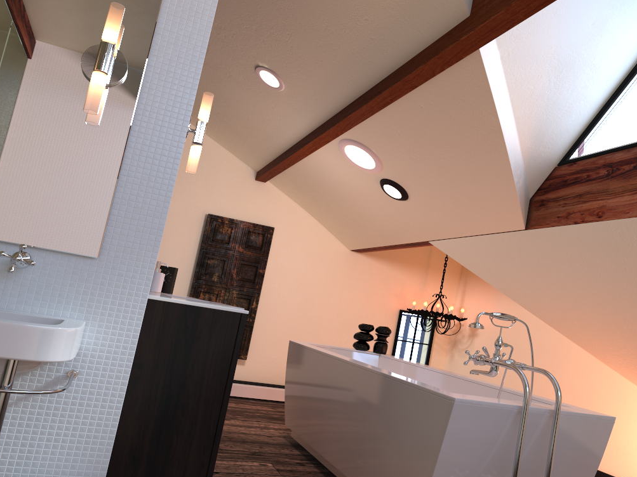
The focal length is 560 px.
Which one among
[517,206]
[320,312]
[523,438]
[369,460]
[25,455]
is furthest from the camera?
[320,312]

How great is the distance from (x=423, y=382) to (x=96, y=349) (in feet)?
7.86

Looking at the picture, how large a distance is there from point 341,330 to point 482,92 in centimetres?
348

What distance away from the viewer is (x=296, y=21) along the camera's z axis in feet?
9.72

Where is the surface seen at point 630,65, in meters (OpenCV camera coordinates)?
(1.56, -0.87, 2.86)

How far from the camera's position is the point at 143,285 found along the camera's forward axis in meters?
1.72

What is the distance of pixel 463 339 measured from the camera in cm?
583

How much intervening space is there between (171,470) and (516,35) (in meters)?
2.31

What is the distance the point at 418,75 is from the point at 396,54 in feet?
0.56

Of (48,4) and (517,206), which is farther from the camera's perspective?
(517,206)

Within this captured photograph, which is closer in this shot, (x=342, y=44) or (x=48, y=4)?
(x=48, y=4)

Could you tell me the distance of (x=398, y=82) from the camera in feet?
9.06

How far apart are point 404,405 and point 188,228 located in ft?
10.8

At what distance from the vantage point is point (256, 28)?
3.24m

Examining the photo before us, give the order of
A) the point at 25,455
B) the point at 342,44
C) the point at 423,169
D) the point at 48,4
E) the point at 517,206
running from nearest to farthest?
1. the point at 25,455
2. the point at 48,4
3. the point at 342,44
4. the point at 517,206
5. the point at 423,169

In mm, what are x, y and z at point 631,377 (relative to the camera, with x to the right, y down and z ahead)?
(1733, 772, 3091)

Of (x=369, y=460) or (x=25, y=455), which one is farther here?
(x=369, y=460)

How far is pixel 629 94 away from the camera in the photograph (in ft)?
9.54

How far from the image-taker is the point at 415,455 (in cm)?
226

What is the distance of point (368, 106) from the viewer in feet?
10.3

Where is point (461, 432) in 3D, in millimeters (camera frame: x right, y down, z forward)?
(545, 742, 2120)

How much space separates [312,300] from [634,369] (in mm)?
3081

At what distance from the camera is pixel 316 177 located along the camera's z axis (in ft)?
15.3
